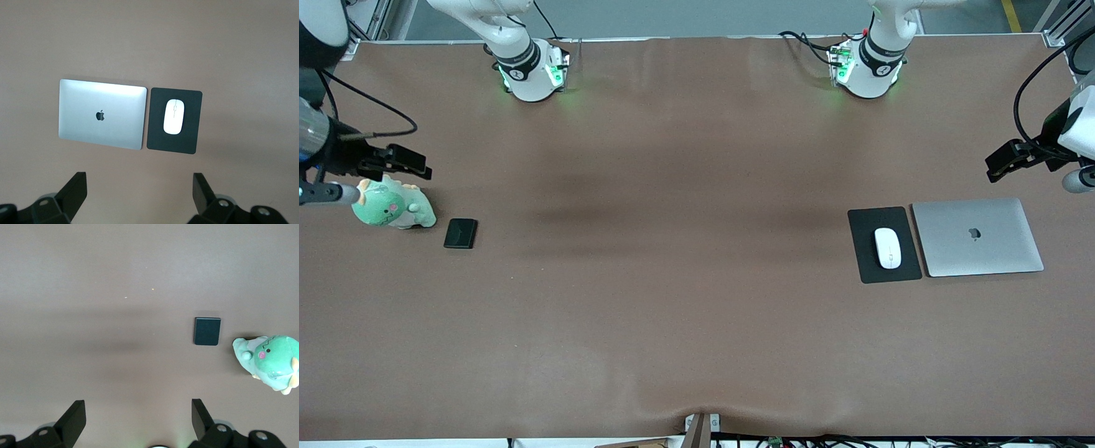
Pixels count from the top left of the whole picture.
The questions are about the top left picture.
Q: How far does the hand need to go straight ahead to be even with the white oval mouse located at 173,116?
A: 16.5 in
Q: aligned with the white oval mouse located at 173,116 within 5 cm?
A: no
